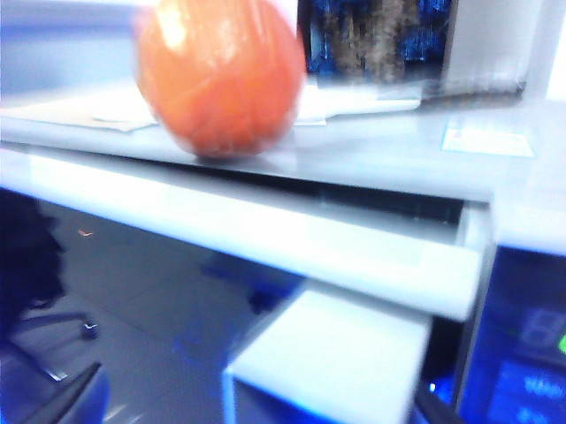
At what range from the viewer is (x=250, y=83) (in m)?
0.150

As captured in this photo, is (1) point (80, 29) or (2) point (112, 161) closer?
(2) point (112, 161)

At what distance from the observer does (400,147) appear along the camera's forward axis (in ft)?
0.720

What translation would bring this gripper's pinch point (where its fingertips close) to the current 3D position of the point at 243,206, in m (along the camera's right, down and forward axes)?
(-0.008, -0.039, 0.058)

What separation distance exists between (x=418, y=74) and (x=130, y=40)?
0.439 metres

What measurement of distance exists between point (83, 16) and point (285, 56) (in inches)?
20.60

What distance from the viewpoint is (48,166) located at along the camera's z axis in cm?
19.8

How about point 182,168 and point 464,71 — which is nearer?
point 182,168

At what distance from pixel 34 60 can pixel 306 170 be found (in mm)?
484

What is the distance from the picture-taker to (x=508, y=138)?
0.774ft

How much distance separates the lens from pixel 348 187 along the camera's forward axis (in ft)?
0.541

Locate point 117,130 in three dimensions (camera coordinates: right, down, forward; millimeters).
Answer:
(-109, -51, 259)

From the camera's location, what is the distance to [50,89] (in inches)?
20.85

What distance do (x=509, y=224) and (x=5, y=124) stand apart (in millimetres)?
310

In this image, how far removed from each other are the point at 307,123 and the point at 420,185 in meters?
0.120

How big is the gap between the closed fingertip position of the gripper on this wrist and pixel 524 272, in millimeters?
85

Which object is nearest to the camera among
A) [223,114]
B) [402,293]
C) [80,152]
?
[402,293]

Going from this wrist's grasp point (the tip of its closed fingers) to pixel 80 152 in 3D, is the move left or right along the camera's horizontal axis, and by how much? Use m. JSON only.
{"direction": "left", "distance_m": 0.106}

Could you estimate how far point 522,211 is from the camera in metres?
0.143

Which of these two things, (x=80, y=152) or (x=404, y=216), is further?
(x=80, y=152)

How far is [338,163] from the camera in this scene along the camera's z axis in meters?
0.193

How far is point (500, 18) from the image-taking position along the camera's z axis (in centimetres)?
51.3

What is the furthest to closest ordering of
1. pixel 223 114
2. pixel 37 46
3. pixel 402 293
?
pixel 37 46, pixel 223 114, pixel 402 293

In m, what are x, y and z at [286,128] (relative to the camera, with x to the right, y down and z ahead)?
(-0.001, -0.035, 0.169)

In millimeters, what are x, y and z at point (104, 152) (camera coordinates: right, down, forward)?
(-99, -32, 219)

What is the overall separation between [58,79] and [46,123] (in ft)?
1.031
